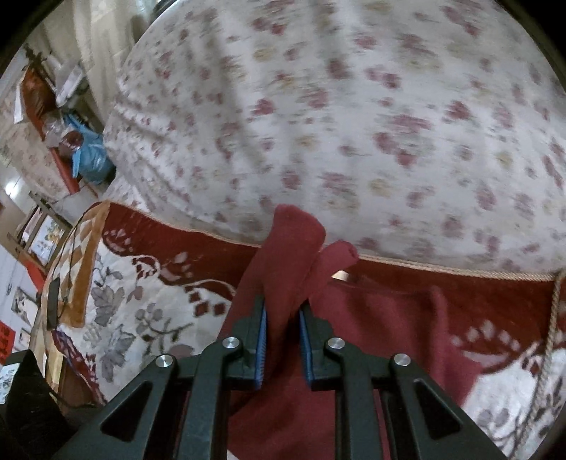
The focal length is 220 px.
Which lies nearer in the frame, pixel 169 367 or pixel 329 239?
pixel 169 367

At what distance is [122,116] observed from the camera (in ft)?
1.433

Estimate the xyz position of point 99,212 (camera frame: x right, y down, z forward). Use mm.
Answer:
(-550, -94, 491)

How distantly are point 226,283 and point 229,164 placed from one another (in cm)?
19.3

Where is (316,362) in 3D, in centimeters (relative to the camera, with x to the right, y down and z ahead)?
(1.4, 4.4, 7.2)

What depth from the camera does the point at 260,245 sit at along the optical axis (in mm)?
388

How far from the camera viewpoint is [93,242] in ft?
1.462

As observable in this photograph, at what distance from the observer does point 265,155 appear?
291 millimetres

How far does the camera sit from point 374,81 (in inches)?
7.28

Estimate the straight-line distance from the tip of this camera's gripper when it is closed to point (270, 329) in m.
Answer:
0.029

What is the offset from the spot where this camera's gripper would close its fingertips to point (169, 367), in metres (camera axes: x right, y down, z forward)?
(-0.041, 0.008, -0.067)

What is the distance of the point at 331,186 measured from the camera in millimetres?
264

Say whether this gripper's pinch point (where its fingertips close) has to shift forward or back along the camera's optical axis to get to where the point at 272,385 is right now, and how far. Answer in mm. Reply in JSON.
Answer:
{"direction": "back", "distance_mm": 21}

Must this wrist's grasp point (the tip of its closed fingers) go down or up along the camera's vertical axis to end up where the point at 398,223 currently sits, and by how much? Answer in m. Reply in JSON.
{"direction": "up", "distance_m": 0.062}

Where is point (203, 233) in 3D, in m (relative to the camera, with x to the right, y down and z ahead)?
(-0.167, -0.023, 0.457)

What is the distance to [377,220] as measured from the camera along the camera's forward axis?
0.830ft

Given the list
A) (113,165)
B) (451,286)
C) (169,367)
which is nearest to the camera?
(169,367)

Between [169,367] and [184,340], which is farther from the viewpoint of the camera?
[184,340]

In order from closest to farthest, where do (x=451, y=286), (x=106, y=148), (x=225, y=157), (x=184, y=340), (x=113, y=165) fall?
(x=451, y=286)
(x=184, y=340)
(x=225, y=157)
(x=106, y=148)
(x=113, y=165)

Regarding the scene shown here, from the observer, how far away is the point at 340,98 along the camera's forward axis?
213 mm

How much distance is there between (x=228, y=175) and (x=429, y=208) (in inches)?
11.85

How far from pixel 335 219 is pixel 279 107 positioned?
17.2cm

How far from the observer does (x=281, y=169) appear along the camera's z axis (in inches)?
11.38

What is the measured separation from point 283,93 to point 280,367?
0.297 metres

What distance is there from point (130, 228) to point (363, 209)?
0.559 metres

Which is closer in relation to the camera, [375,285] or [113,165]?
[375,285]

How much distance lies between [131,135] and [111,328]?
20.86 inches
